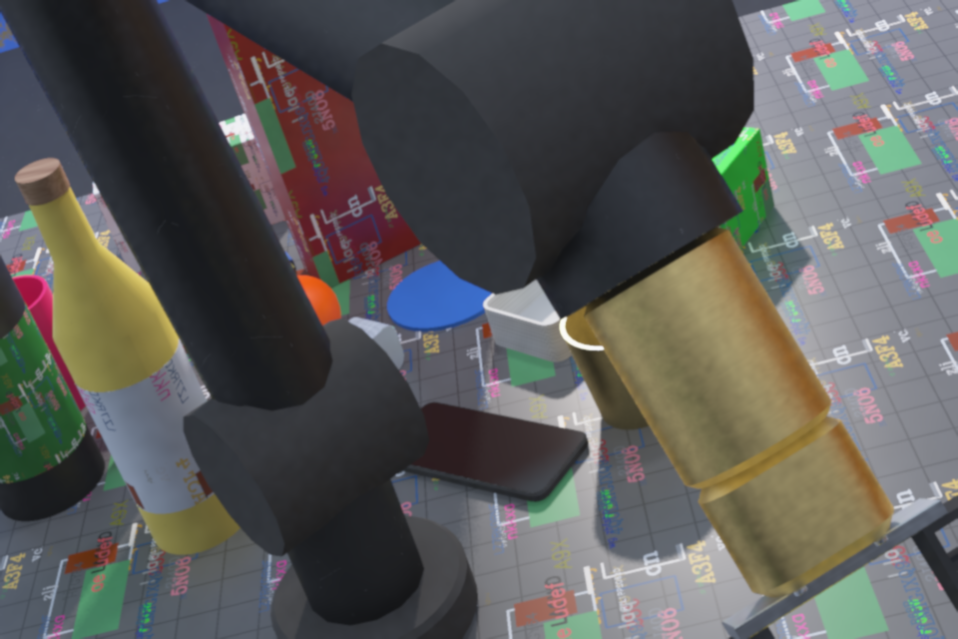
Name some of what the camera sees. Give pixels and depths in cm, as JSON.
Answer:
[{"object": "coaster", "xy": [435, 300], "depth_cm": 134.6}]

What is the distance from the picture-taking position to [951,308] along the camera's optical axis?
1.16 meters

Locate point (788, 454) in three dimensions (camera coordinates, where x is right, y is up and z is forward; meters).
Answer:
(0.109, -0.048, 0.568)

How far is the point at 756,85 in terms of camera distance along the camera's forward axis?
151.5 cm

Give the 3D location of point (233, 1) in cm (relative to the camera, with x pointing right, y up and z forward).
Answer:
(-9.9, 12.8, 65.1)

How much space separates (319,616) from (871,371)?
1.371 ft

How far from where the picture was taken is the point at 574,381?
1.21 metres

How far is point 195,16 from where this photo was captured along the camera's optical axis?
3.93m

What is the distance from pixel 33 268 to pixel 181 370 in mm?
560

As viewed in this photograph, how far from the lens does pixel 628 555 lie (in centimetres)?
103.7

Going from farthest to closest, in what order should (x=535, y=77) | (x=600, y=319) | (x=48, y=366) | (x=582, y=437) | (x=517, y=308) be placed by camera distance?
(x=517, y=308) > (x=48, y=366) > (x=582, y=437) > (x=600, y=319) > (x=535, y=77)

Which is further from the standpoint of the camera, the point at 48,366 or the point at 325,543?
the point at 48,366

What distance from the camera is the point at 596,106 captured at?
54.1 centimetres

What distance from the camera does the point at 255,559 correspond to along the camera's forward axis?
1.13m

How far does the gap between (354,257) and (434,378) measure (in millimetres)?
198

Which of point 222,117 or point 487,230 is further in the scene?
point 222,117

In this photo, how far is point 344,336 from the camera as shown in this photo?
3.120 feet

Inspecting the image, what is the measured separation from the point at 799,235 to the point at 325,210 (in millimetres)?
399
